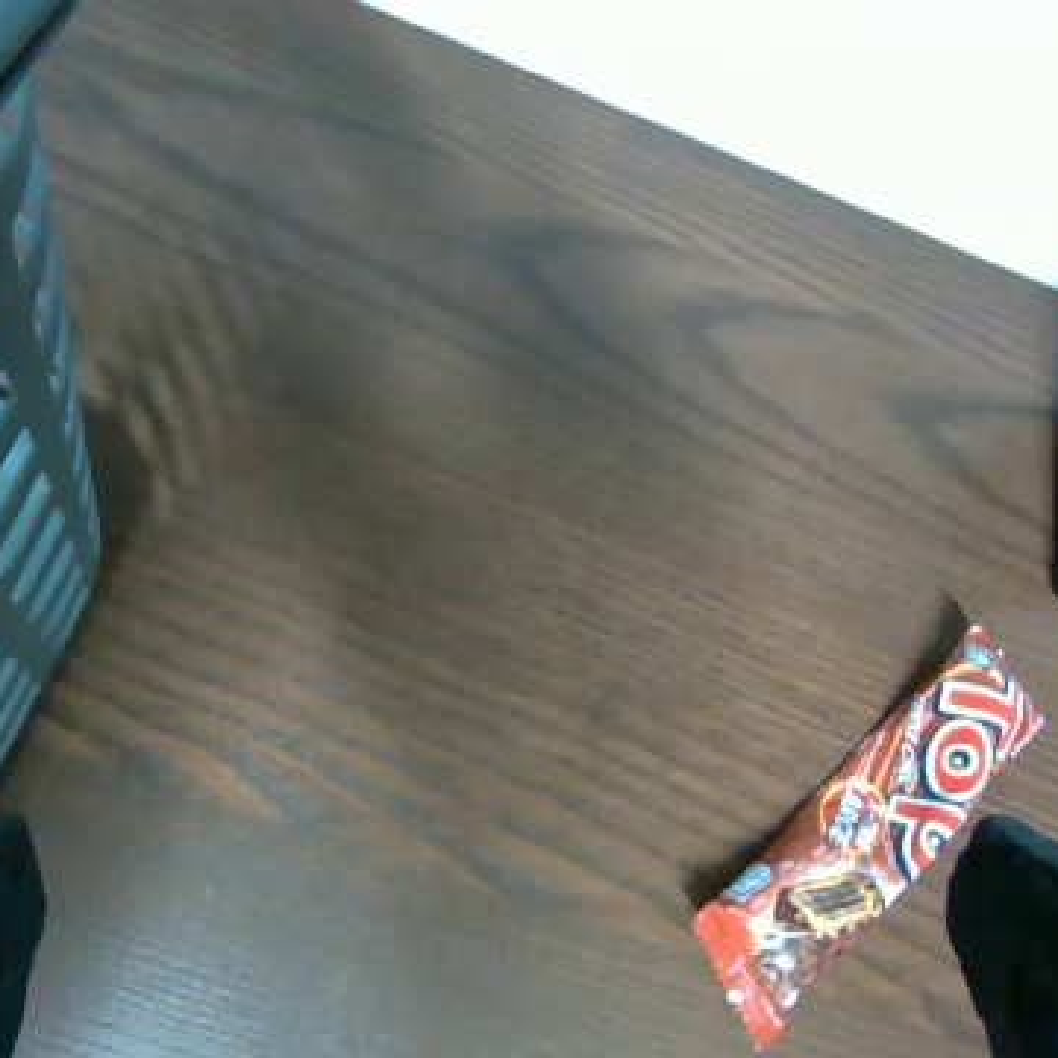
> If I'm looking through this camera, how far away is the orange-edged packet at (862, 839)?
around 13.5 inches
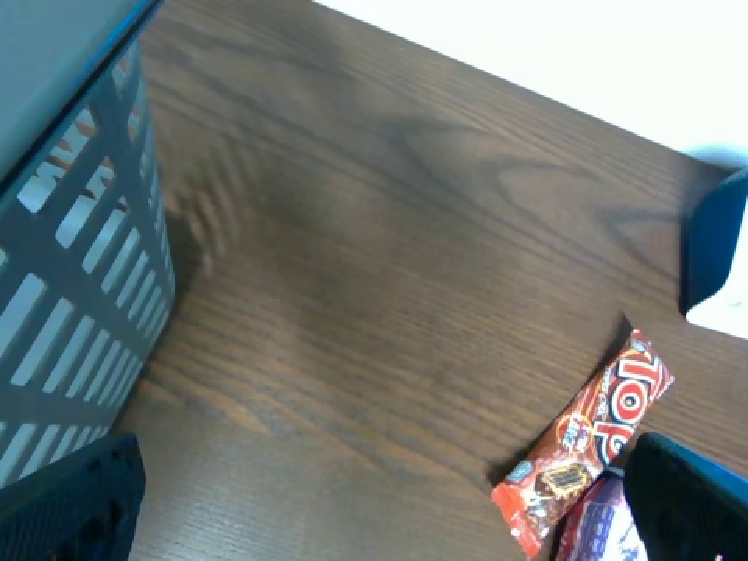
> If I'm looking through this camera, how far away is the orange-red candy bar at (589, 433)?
around 13.6 inches
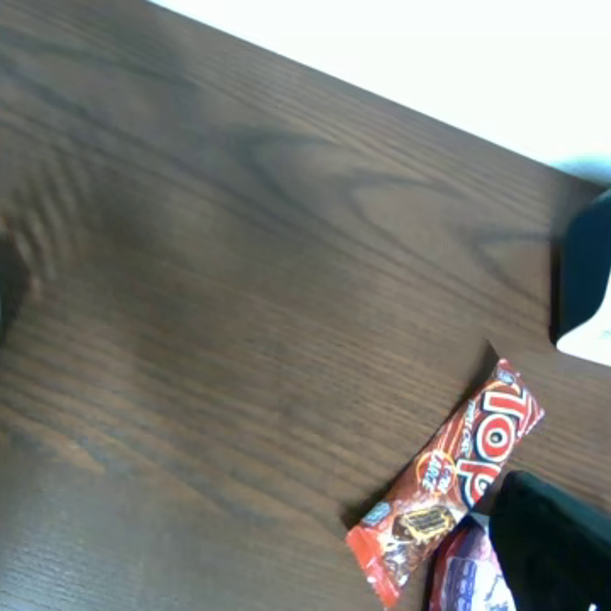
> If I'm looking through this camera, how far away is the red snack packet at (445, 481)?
around 13.7 inches
